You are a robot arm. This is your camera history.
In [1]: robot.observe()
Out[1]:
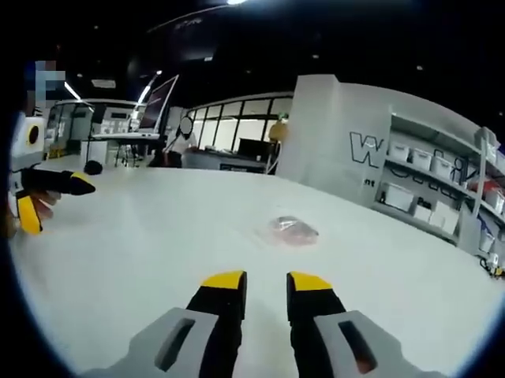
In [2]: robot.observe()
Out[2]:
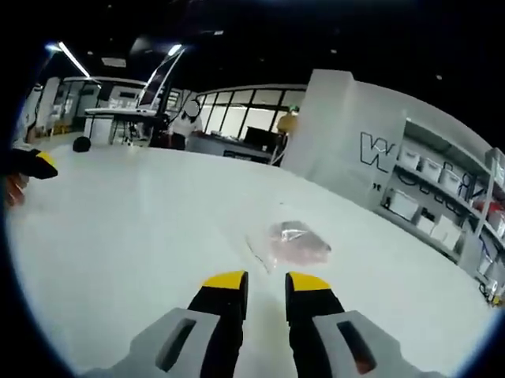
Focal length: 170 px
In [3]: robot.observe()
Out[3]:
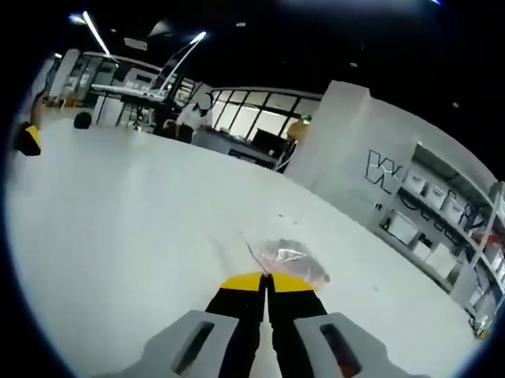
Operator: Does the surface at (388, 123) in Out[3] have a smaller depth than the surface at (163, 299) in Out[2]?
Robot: no
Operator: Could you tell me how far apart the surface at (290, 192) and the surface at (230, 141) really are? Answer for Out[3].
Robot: 1.722 m
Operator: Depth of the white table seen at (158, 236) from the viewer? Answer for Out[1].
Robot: 0.185 m
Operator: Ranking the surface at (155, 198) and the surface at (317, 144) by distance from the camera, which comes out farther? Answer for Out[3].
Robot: the surface at (317, 144)
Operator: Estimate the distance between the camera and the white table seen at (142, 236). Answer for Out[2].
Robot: 0.135 m
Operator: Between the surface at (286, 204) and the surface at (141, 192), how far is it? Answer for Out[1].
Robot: 0.393 m
